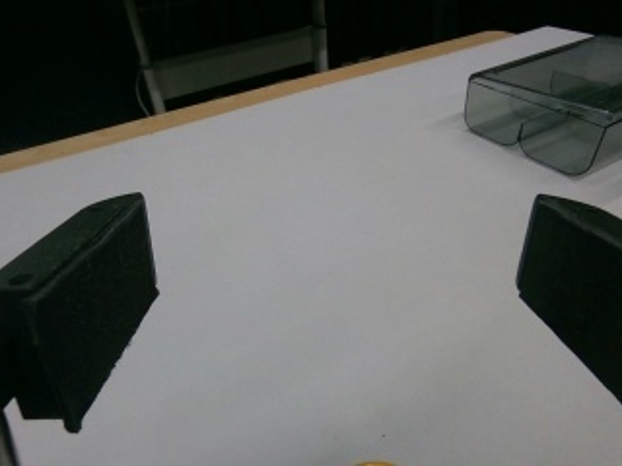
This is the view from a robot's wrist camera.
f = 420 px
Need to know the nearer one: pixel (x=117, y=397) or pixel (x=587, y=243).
Pixel (x=587, y=243)
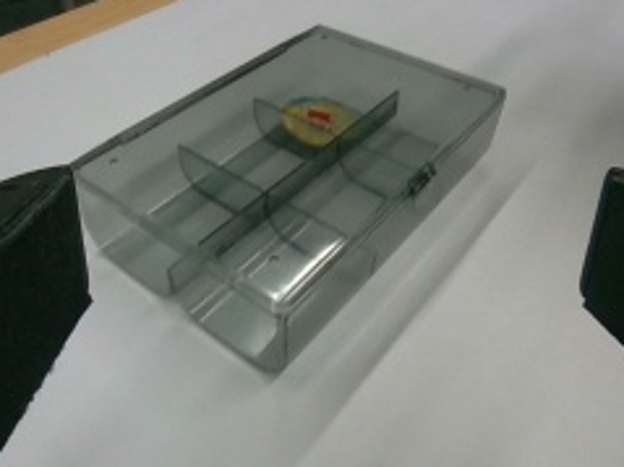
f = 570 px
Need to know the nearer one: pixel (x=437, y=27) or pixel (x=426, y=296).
Pixel (x=426, y=296)
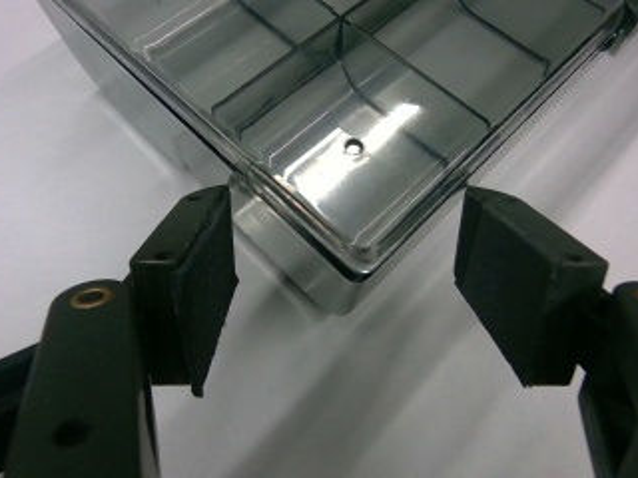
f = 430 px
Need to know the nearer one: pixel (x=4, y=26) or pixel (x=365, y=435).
Pixel (x=365, y=435)
